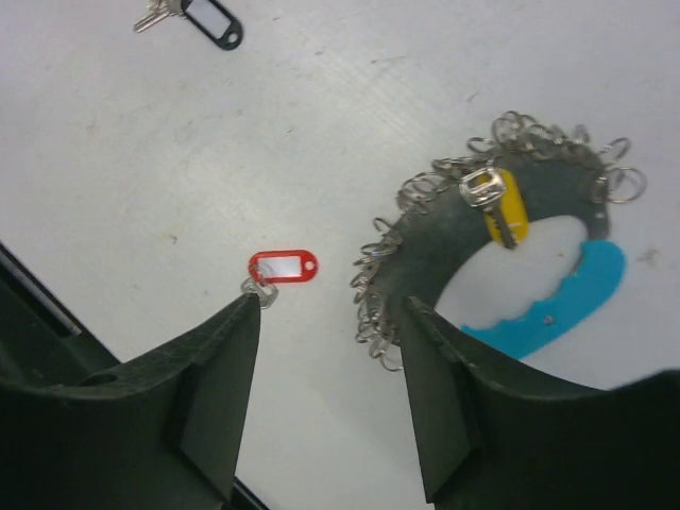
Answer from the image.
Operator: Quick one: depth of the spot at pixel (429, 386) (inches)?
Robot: 4.2
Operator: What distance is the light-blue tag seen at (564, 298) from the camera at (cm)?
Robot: 25.9
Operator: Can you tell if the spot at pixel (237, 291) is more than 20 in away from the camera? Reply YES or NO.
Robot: NO
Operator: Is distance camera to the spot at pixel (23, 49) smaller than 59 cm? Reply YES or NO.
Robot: YES
